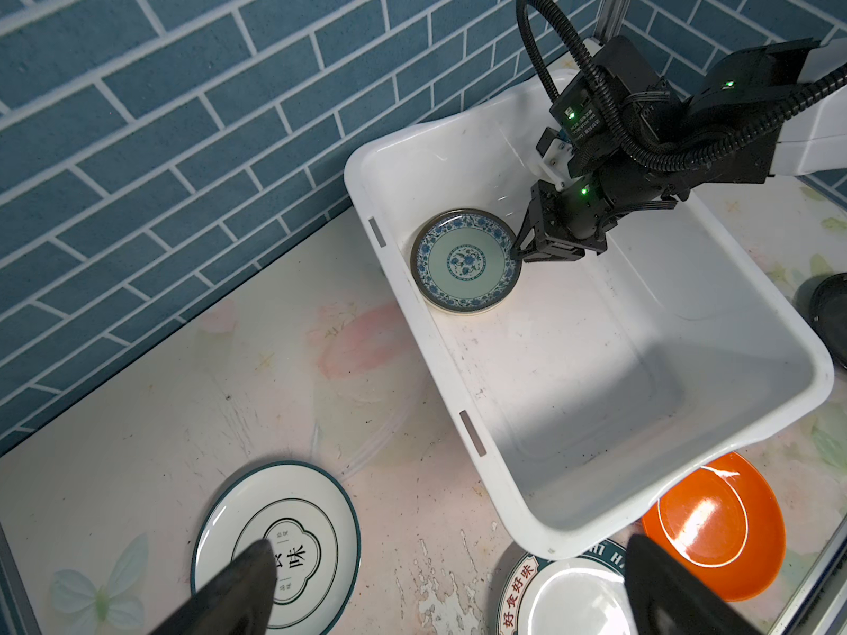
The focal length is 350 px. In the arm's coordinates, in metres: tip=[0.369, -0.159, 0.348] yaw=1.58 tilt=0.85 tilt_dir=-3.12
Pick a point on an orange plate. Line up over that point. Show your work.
Orange plate: at (713, 521)
Where the gripper would land: (447, 515)
Offset right in the image ≈ 0.298 m
Offset up in the image ≈ -0.009 m
Image right, in the arm's axes = (cos(yaw), sin(yaw)) = (cos(1.58), sin(1.58)) = (-0.009, 1.000)
Image up, in the arm's axes = (-sin(yaw), cos(yaw)) = (-1.000, -0.009)
Move = offset right × image right + offset up × image up = 0.298 × (-0.009, 1.000) + (-0.009) × (-1.000, -0.009) = (0.006, 0.298) m
Target = tip + move = (0.369, -0.159) + (0.006, 0.298) = (0.375, 0.139) m
Distance to move = √(0.006² + 0.298²) = 0.298 m
Lined up before the move (within 0.02 m)? 0.298 ≥ 0.02, so no
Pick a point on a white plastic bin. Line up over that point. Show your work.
White plastic bin: at (643, 358)
Where the gripper would land: (447, 515)
Offset right in the image ≈ 0.253 m
Offset up in the image ≈ 0.169 m
Image right, in the arm's axes = (cos(yaw), sin(yaw)) = (cos(1.58), sin(1.58)) = (-0.009, 1.000)
Image up, in the arm's axes = (-sin(yaw), cos(yaw)) = (-1.000, -0.009)
Move = offset right × image right + offset up × image up = 0.253 × (-0.009, 1.000) + 0.169 × (-1.000, -0.009) = (-0.171, 0.251) m
Target = tip + move = (0.369, -0.159) + (-0.171, 0.251) = (0.198, 0.092) m
Distance to move = √((-0.171)² + 0.251²) = 0.304 m
Lined up before the move (within 0.02 m)? 0.304 ≥ 0.02, so no
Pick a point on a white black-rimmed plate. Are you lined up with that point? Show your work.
White black-rimmed plate: at (287, 504)
Where the gripper would land: (447, 515)
Offset right in the image ≈ -0.184 m
Offset up in the image ≈ 0.013 m
Image right, in the arm's axes = (cos(yaw), sin(yaw)) = (cos(1.58), sin(1.58)) = (-0.009, 1.000)
Image up, in the arm's axes = (-sin(yaw), cos(yaw)) = (-1.000, -0.009)
Move = offset right × image right + offset up × image up = -0.184 × (-0.009, 1.000) + 0.013 × (-1.000, -0.009) = (-0.011, -0.184) m
Target = tip + move = (0.369, -0.159) + (-0.011, -0.184) = (0.358, -0.343) m
Distance to move = √((-0.011)² + (-0.184)²) = 0.184 m
Lined up (within 0.02 m)? 0.184 ≥ 0.02, so no
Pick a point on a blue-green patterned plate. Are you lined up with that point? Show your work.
Blue-green patterned plate: at (467, 270)
Where the gripper would land: (447, 515)
Offset right in the image ≈ 0.029 m
Offset up in the image ≈ 0.285 m
Image right, in the arm's axes = (cos(yaw), sin(yaw)) = (cos(1.58), sin(1.58)) = (-0.009, 1.000)
Image up, in the arm's axes = (-sin(yaw), cos(yaw)) = (-1.000, -0.009)
Move = offset right × image right + offset up × image up = 0.029 × (-0.009, 1.000) + 0.285 × (-1.000, -0.009) = (-0.285, 0.026) m
Target = tip + move = (0.369, -0.159) + (-0.285, 0.026) = (0.084, -0.133) m
Distance to move = √((-0.285)² + 0.026²) = 0.286 m
Lined up (within 0.02 m)? 0.286 ≥ 0.02, so no
